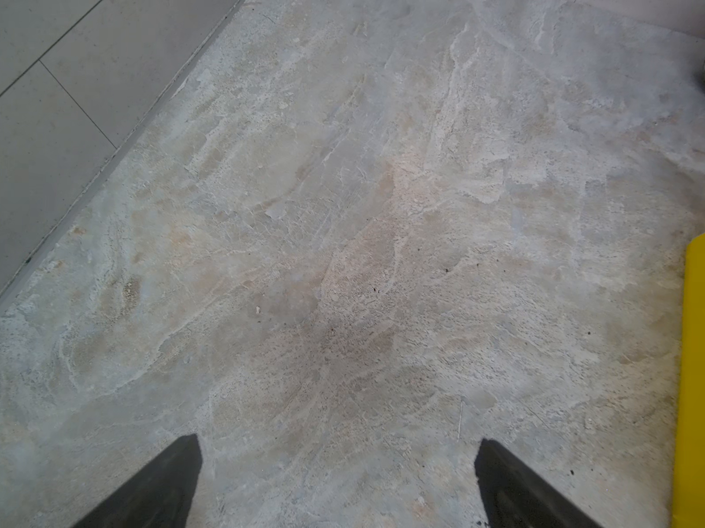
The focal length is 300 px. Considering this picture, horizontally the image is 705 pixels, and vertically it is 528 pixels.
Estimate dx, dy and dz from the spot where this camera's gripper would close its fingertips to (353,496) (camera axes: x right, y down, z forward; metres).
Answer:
(0.004, 0.078, 0.083)

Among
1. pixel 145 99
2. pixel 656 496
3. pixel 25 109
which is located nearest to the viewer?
pixel 656 496

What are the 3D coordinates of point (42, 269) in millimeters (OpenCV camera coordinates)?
(-234, 4, 215)

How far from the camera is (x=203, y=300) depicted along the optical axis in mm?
213

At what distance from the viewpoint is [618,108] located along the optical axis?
305mm

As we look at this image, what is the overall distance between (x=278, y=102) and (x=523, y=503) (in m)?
0.31

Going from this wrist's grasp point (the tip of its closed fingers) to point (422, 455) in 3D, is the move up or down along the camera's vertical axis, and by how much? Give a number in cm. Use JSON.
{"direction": "down", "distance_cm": 6.0}

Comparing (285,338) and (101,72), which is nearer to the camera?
(285,338)

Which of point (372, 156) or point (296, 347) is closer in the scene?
point (296, 347)

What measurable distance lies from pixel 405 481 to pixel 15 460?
241 mm

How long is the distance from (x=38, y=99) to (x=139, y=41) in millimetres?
107

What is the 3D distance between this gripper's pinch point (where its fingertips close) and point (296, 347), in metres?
0.12

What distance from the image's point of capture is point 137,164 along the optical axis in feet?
0.83

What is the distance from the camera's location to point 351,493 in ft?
0.57

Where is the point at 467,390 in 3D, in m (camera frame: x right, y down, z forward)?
(0.078, 0.081, 0.201)

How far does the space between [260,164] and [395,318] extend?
0.17 metres

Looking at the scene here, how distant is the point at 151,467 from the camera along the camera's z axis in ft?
0.23

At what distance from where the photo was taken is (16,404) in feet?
0.60

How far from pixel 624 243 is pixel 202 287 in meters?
0.34

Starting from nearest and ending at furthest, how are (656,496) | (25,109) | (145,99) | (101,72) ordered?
(656,496)
(25,109)
(101,72)
(145,99)

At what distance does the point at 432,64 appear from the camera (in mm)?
314

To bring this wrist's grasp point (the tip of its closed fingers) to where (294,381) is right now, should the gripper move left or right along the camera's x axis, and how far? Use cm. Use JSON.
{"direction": "left", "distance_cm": 3.5}

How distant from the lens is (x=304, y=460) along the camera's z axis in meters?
0.18

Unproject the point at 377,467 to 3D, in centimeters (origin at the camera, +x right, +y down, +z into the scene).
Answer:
(1.5, 11.9, 18.1)

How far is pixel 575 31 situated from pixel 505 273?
30.2cm

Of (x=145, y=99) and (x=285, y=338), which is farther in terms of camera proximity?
(x=145, y=99)

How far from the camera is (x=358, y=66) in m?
0.31
